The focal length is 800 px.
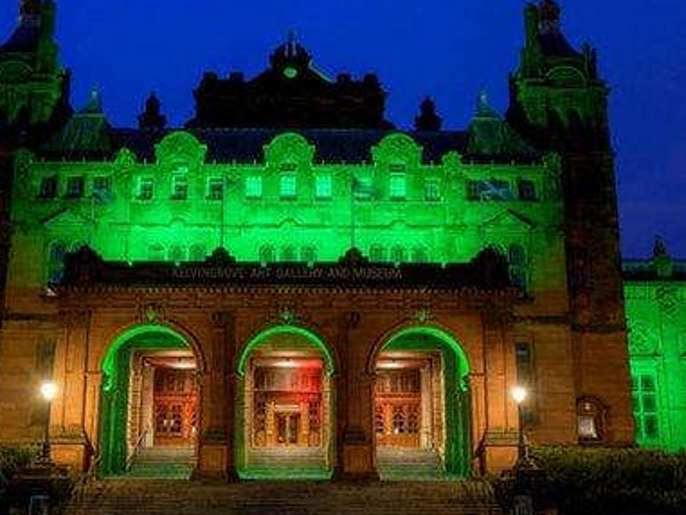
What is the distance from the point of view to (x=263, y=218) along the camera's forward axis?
134 feet

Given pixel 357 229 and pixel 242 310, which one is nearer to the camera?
pixel 242 310

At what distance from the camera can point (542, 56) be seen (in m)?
47.3

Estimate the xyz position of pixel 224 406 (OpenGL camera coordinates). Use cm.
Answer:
(-478, -593, -3117)

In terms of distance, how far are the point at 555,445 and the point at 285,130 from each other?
2288 centimetres

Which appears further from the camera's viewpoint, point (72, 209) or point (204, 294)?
point (72, 209)

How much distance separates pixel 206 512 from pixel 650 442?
91.9 feet

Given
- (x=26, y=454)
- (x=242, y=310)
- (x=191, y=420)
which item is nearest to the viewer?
(x=26, y=454)

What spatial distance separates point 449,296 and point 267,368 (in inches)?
446

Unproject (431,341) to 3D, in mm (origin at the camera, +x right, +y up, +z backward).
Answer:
(4042, -3978, -37569)

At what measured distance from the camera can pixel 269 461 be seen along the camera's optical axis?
35.6 m

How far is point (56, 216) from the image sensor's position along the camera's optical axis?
132 ft

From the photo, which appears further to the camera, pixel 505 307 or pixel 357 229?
pixel 357 229

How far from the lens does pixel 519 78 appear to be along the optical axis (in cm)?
4734

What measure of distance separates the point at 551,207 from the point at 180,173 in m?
19.3

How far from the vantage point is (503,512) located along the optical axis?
984 inches

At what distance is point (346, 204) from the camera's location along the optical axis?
41365 millimetres

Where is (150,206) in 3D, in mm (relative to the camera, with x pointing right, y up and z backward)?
(-9987, 2593, -40752)

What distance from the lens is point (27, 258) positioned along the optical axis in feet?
130

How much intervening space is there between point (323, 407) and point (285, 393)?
219 cm

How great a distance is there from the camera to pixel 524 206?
4219 cm

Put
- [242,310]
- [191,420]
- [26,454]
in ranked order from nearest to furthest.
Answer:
[26,454]
[242,310]
[191,420]

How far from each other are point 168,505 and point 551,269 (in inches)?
945
